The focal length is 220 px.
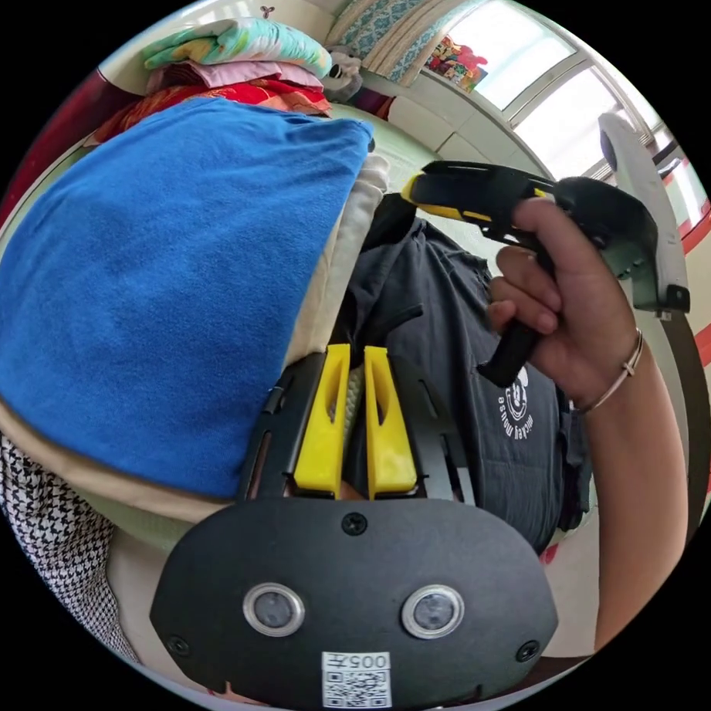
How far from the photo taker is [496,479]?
9.63 inches

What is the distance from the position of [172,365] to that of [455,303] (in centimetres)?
33.7

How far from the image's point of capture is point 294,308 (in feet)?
0.400

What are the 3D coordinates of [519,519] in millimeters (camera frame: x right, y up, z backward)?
(277, -278, -237)

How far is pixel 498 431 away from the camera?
0.927ft

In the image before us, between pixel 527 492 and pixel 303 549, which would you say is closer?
pixel 303 549

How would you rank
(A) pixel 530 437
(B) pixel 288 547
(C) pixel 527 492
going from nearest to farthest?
(B) pixel 288 547, (C) pixel 527 492, (A) pixel 530 437

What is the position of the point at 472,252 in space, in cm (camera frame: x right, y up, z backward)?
(27.2, 24.1, -43.0)

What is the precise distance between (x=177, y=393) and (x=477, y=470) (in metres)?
0.311

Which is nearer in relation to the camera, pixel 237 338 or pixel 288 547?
pixel 288 547

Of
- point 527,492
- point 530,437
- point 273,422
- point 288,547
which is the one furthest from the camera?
point 530,437

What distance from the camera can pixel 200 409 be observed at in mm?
95

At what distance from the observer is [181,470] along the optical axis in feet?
0.275

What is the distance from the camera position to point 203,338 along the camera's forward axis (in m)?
0.096

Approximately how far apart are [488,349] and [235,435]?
14.66 inches

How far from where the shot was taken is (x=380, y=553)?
0.039 metres

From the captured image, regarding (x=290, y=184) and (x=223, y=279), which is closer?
(x=223, y=279)

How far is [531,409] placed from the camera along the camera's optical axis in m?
0.342

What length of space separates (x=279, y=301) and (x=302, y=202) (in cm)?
7.4

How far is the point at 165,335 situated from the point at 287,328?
0.068 meters

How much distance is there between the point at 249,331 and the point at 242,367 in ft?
0.065

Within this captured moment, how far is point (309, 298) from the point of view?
138 mm

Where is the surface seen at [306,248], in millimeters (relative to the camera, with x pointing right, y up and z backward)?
(-31, 66, -123)
